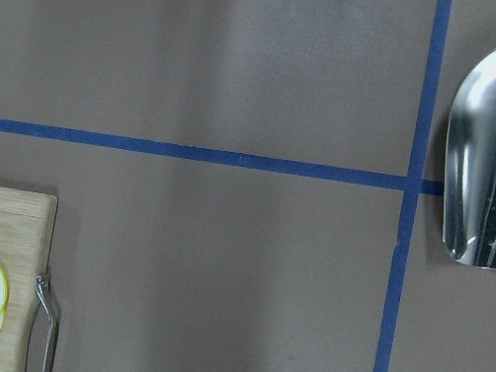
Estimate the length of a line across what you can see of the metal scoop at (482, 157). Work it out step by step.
Real size ≈ 13.3 cm
Endpoints: (482, 60), (482, 266)
Size in the image = 266 - 60 = 206 px
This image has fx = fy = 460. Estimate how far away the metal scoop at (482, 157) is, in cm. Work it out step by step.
Depth = focal length · real size / size in the image = 460 · 13.3 / 206 = 29.7 cm
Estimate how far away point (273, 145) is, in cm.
33.8
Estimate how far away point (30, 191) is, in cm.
35.4
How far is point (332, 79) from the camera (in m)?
0.332
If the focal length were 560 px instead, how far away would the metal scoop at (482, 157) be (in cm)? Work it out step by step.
Depth = focal length · real size / size in the image = 560 · 13.3 / 206 = 36.2 cm
